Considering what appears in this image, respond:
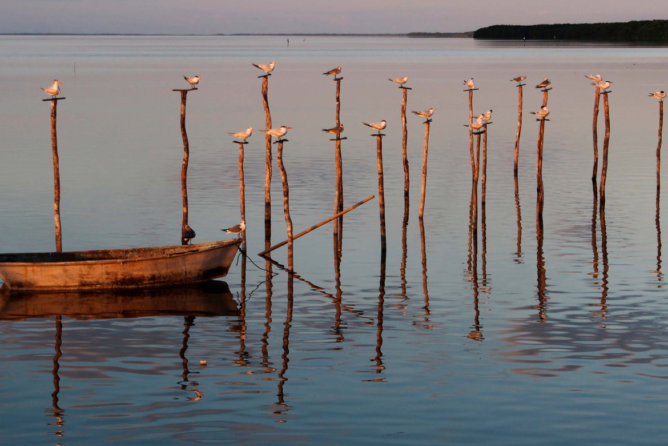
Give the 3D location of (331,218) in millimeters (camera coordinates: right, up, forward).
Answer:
(-60, 103, 22661)

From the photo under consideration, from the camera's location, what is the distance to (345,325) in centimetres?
1726

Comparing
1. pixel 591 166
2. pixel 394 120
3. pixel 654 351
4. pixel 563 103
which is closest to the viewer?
pixel 654 351

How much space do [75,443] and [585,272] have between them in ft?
42.6

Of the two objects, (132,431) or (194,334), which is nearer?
(132,431)

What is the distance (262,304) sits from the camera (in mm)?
19038

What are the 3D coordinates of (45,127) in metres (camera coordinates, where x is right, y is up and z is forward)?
(-15.35, 5.07, 50.80)

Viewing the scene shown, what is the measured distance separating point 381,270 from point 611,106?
45907 mm

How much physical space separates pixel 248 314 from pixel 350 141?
1091 inches

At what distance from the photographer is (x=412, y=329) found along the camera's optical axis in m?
16.9

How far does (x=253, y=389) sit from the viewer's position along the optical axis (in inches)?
538

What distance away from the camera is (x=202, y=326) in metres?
17.5

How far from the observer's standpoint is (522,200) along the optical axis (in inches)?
1195

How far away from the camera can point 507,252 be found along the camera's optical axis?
23288mm

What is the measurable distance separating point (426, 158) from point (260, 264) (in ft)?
20.6

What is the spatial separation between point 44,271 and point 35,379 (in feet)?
17.7

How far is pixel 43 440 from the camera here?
38.7 feet

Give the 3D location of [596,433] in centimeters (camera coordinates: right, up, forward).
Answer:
(330, -264, 1189)

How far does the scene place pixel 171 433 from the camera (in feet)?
39.1

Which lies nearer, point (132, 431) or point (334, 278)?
point (132, 431)

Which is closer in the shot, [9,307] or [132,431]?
[132,431]

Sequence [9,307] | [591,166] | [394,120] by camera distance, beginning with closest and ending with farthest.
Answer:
[9,307] → [591,166] → [394,120]

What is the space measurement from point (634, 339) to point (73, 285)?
11.0m
